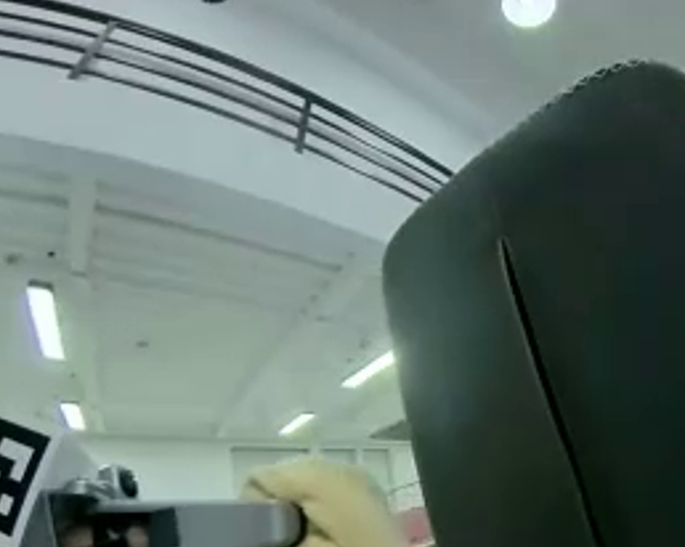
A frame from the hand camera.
Along the camera's viewing axis, pixel 304,173 is 2.84 meters out.
Pixel 333,134 has a depth from the camera of 3.48 meters.
From the lens, pixel 556,237 is about 0.24 meters away.
Of the two, pixel 304,269 and pixel 468,211, the farther is pixel 304,269.
In this image, pixel 383,458 is behind pixel 439,290 by roughly 6.95 meters.
The Euclidean distance from pixel 304,173 to pixel 304,269 measures 0.95 meters.
